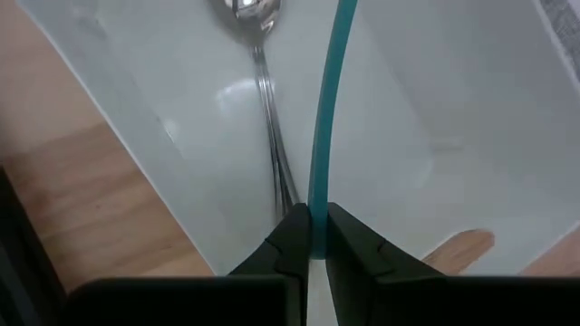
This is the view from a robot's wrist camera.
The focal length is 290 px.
Determine whether the bin at (181, 100) is located at a distance greater than 0.21 metres from the camera. no
What's the distance between the metal spoon at (263, 81) and the surface at (361, 186)? A rough figure will do. 0.08 metres
What is the distance between the camera and the metal spoon at (263, 81)? A rough figure will do. 0.16 metres
How far from the camera would you say the surface at (17, 50) is? A rough figure will do. 0.14 metres
